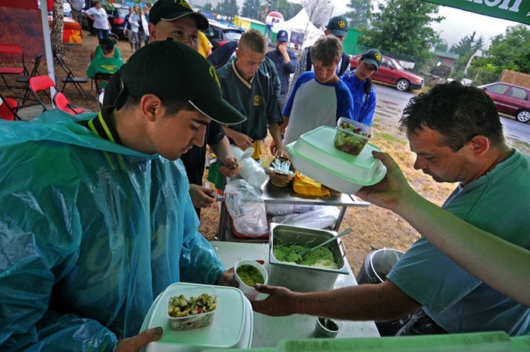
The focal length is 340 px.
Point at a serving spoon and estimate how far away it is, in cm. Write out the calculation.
Position in the image: (325, 242)
Edge pixels: (298, 255), (351, 229)
Span in pixels = √((351 − 298)² + (255 − 229)²) = 59 px
Physical span ≈ 18.1 cm
Distance from the camera = focal length × physical span ÷ span in pixels = 340 × 18.1 ÷ 59 = 104.3 cm
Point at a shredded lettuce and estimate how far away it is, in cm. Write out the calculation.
Position in the image: (308, 259)
Edge pixels: (272, 251), (334, 260)
Span in pixels = √((334 − 272)² + (260 − 251)²) = 63 px
Physical span ≈ 20.3 cm
Distance from the camera = focal length × physical span ÷ span in pixels = 340 × 20.3 ÷ 63 = 109.6 cm
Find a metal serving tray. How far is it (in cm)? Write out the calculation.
Position in the image: (300, 271)
Edge pixels: (269, 245), (348, 274)
Span in pixels = √((348 − 269)² + (274 − 245)²) = 84 px
Physical span ≈ 25.6 cm
Distance from the camera = focal length × physical span ÷ span in pixels = 340 × 25.6 ÷ 84 = 103.6 cm
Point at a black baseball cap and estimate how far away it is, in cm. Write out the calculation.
Position in the image: (175, 80)
Edge pixels: (127, 61), (245, 117)
Span in pixels = √((245 − 127)² + (117 − 61)²) = 131 px
Physical span ≈ 27.3 cm
Distance from the camera = focal length × physical span ÷ span in pixels = 340 × 27.3 ÷ 131 = 70.9 cm
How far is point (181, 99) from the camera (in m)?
0.701
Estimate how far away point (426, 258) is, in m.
0.796
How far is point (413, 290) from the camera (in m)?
0.801
